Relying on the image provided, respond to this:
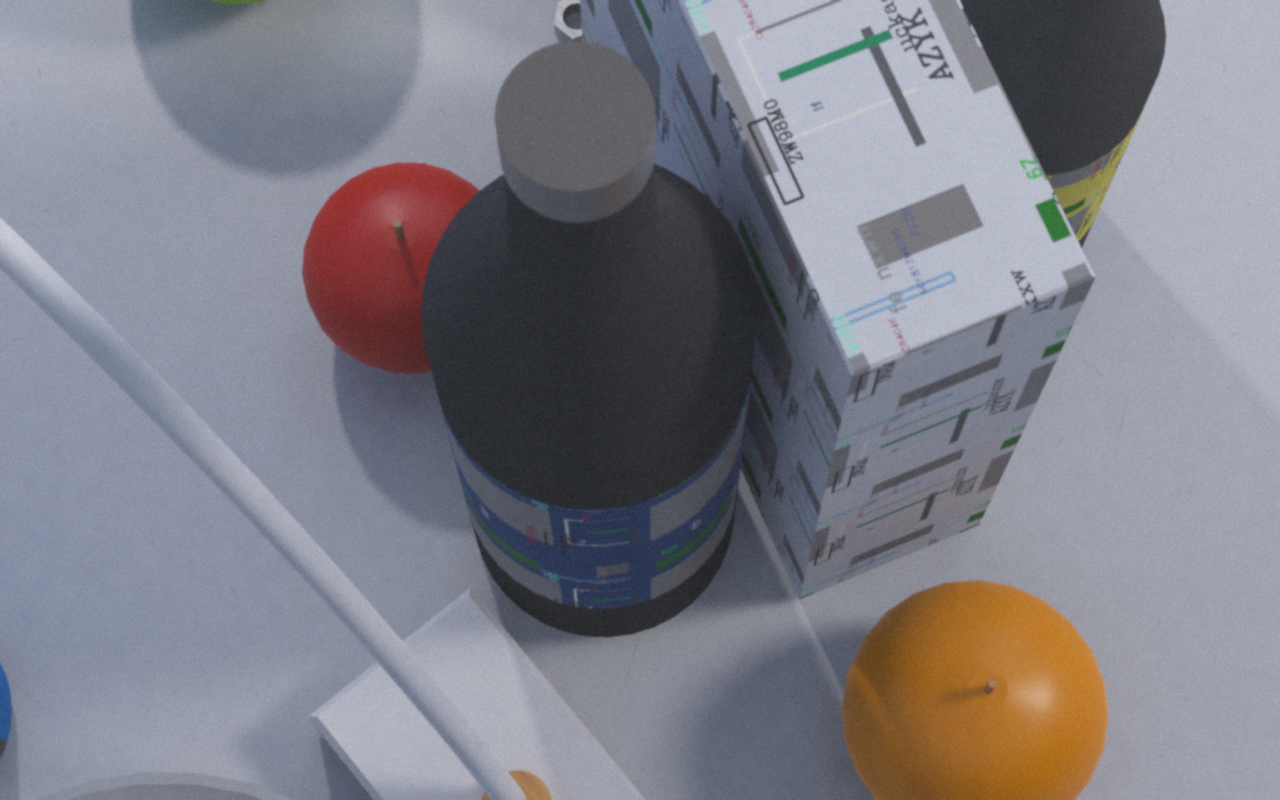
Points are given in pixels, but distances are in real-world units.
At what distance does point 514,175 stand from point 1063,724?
277 millimetres

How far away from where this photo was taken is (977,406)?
0.660 metres

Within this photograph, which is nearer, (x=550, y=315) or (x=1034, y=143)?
(x=550, y=315)

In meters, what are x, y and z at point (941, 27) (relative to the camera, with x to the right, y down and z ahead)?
(0.066, -0.081, 0.606)

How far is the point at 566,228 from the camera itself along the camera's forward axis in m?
0.535

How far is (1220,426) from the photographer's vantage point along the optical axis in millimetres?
812

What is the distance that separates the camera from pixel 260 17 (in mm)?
850

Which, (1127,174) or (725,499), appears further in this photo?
(1127,174)

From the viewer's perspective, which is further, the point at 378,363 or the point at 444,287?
the point at 378,363

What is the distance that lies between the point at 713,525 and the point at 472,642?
0.279 feet

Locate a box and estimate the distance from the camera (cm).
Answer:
[865, 256], 59.2 cm

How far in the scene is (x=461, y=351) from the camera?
609mm

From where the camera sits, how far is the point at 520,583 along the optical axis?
29.89 inches

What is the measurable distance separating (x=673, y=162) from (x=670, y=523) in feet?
0.306

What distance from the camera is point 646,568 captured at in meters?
0.720

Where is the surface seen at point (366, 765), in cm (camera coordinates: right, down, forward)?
(-7.5, 10.0, 76.1)

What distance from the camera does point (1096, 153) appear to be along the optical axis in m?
0.706

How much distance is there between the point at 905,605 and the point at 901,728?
0.123 feet
